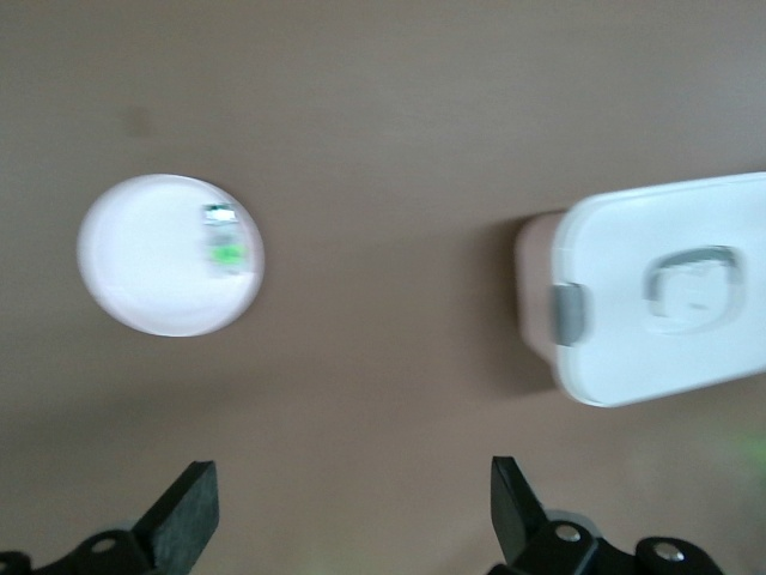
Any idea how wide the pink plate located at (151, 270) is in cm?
approximately 20.6 centimetres
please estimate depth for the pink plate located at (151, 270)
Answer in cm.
approximately 53.6 centimetres
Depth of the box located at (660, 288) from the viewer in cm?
approximately 50.4 centimetres
